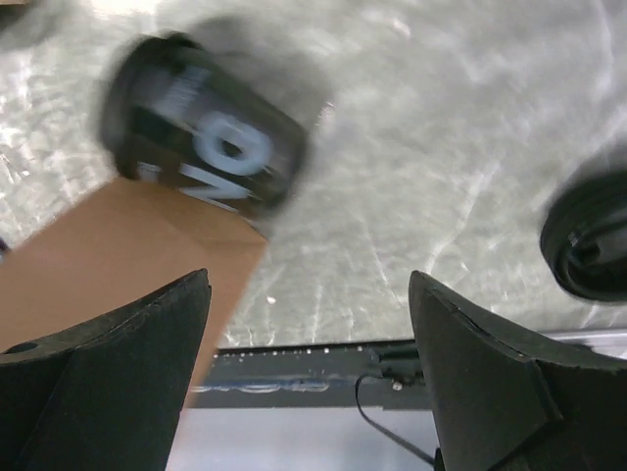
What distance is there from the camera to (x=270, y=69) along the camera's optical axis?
24.4 cm

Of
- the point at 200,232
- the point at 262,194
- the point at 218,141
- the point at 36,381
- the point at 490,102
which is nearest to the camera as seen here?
the point at 36,381

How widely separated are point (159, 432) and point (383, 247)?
0.240 meters

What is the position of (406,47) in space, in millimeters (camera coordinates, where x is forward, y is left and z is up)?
(225, -50, 109)

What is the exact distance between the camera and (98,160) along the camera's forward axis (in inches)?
12.21

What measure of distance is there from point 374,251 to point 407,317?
3.46 inches

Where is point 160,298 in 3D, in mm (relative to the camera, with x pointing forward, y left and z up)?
(111, 46, -19)

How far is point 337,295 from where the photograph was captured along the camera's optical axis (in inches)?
14.38

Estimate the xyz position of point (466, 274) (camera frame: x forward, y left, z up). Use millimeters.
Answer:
(325, -123, -34)

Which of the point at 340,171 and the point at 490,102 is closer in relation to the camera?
the point at 490,102

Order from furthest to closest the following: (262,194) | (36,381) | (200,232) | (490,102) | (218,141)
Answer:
(200,232) > (490,102) > (262,194) > (218,141) > (36,381)

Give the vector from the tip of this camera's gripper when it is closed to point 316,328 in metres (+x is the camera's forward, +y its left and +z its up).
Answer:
(0.252, -0.001, -0.080)

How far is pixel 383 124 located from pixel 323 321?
21.6 cm

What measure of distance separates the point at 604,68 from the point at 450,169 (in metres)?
0.101

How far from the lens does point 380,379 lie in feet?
1.408

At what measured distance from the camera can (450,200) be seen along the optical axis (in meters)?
0.283

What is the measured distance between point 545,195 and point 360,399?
32.3cm

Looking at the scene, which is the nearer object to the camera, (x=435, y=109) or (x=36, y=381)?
(x=36, y=381)

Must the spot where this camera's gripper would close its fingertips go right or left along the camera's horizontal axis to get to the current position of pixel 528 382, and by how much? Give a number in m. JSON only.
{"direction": "right", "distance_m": 0.039}

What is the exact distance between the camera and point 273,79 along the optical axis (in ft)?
0.814

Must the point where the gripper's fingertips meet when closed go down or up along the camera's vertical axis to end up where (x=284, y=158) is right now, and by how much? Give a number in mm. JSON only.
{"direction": "up", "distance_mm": 58}

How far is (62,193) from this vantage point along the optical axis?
339 mm

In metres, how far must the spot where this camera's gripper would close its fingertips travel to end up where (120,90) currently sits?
0.117

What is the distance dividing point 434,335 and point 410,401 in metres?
0.379

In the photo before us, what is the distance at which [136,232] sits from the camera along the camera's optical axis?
0.242 m

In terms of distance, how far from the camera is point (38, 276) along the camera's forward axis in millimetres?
195
